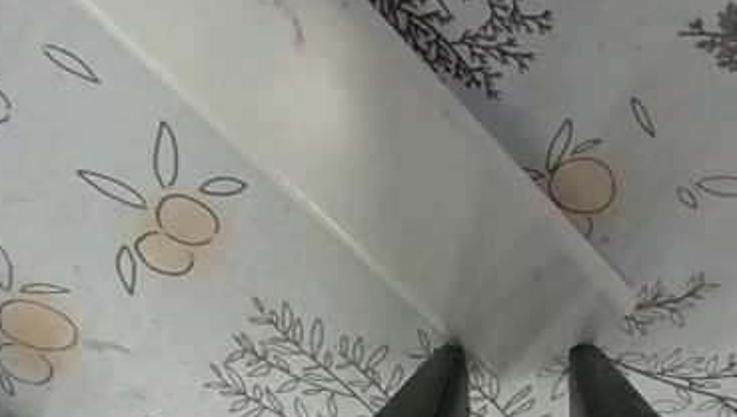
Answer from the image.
camera range to the surface at (546, 54) ... 11.7 centimeters.
estimated 3D distance, the cover at (266, 10) to the surface at (94, 82) ... 2.9 centimeters.
straight-line distance the surface at (370, 216) to the surface at (608, 334) ... 4.5 centimeters.
nearer the camera, the cover at (266, 10) or the surface at (122, 246) ... The cover at (266, 10).
